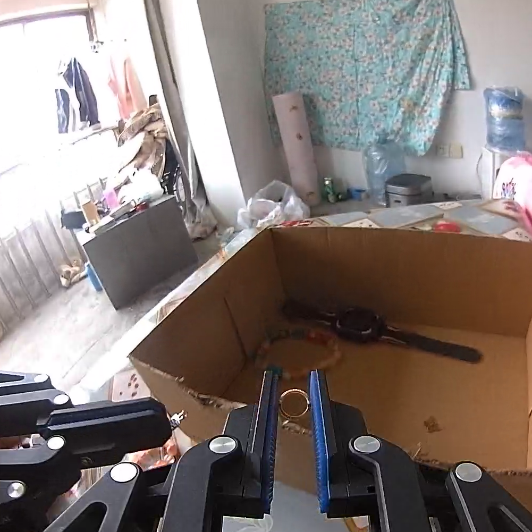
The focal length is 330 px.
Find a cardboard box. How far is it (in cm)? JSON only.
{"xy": [518, 412], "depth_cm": 22.4}
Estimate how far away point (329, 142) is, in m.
2.02
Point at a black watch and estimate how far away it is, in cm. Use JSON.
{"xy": [362, 326], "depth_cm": 34.0}
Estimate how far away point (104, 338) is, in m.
1.31
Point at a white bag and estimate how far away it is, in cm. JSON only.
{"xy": [277, 203], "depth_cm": 189.8}
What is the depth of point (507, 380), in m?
0.25
